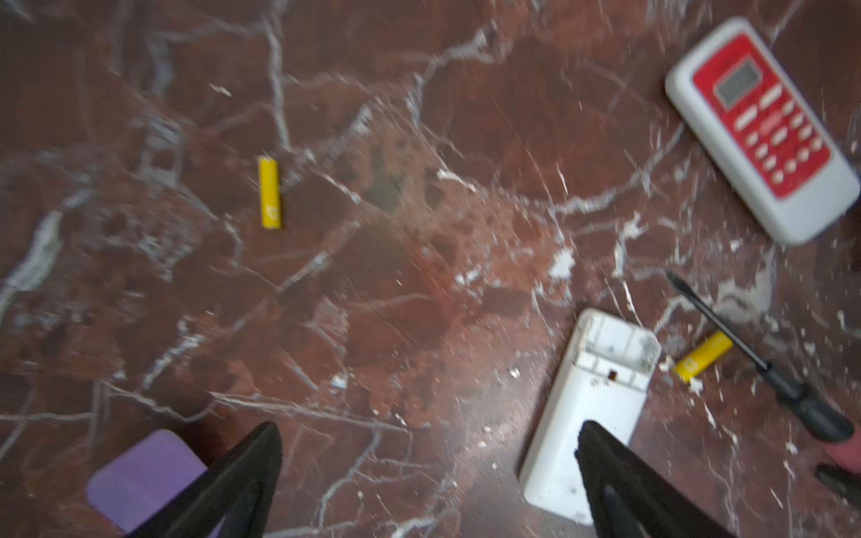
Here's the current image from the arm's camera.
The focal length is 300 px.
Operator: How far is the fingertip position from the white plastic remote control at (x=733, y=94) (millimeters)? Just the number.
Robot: 259
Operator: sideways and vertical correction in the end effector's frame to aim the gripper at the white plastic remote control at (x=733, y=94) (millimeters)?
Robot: 191 right, then 94 up
